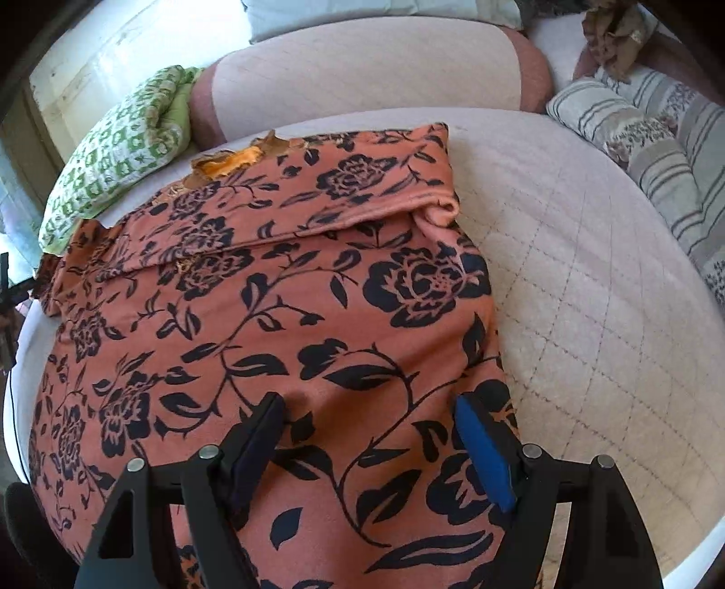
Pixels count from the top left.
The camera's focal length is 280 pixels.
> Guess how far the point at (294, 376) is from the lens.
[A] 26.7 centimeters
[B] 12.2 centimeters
[B]
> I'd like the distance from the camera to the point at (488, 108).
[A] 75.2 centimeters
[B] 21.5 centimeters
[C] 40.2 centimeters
[C]
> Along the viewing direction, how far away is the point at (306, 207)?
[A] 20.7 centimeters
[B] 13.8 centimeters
[A]
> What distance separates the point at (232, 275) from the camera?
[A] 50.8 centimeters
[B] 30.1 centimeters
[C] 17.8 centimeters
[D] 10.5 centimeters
[C]
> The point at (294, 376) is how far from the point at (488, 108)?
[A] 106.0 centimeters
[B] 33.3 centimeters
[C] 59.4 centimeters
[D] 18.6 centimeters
[C]
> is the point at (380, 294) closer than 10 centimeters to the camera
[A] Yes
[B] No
[B]
